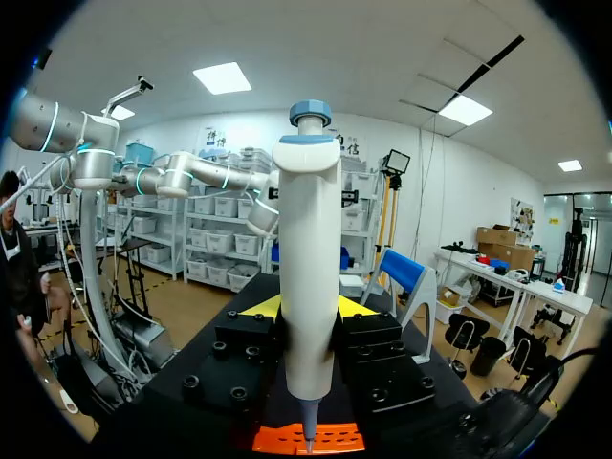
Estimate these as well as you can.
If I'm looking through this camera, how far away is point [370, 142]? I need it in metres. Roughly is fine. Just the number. 2.6
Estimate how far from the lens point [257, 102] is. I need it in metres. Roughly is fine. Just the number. 2.5
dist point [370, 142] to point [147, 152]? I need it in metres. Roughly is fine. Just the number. 3.9
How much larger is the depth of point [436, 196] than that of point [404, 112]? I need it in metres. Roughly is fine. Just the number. 0.4
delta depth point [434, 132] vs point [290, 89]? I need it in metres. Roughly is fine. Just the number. 0.4
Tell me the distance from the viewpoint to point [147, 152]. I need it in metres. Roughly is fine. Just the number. 2.6
